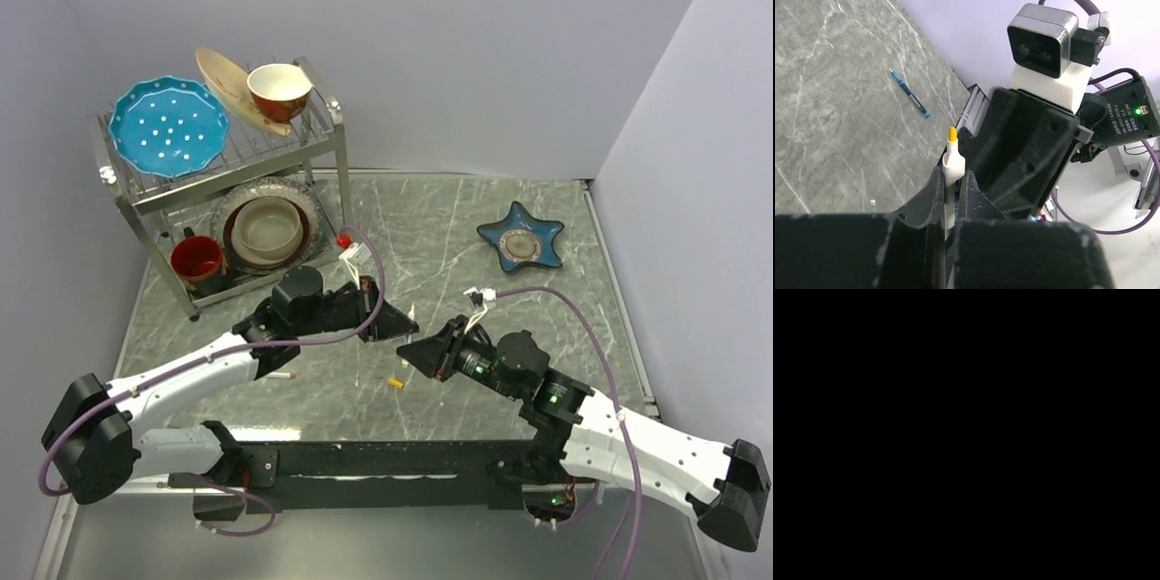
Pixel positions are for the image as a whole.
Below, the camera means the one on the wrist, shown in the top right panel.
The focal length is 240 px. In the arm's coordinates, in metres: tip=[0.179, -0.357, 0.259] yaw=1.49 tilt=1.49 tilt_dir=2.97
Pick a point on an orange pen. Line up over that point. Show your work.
Orange pen: pixel (950, 157)
Going straight down, the gripper lands at: (812, 230)
Gap right in the image ~ -0.021 m, ignoring height (the point only appears right of the landing spot because of the viewpoint)
Gap up in the image ~ -0.003 m
Image right, in the arm's axes = (cos(yaw), sin(yaw)) = (cos(1.49), sin(1.49)) = (0.081, 0.997)
Image up, in the arm's axes = (-sin(yaw), cos(yaw)) = (-0.997, 0.081)
Move = gap right * image right + gap up * image up = -0.021 * (0.081, 0.997) + (-0.003) * (-0.997, 0.081) = (0.001, -0.021) m
Target = tip + move = (0.179, -0.357) + (0.001, -0.021) = (0.180, -0.378) m
Length of the move = sqrt(0.001**2 + (-0.021)**2) = 0.021 m
Already lined up (within 0.02 m)? 0.021 >= 0.02, so no
